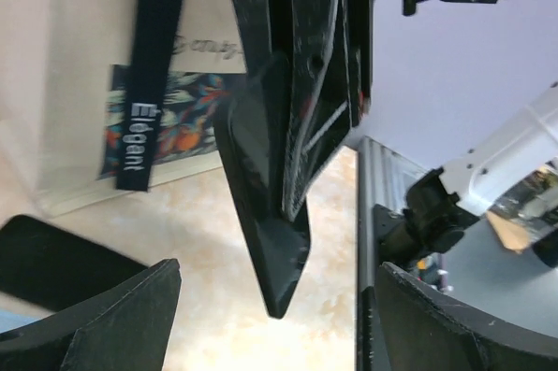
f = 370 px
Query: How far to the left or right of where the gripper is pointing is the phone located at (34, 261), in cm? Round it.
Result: Roughly 22 cm to the left.
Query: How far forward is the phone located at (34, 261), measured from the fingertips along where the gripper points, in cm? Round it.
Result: Something like 10 cm.
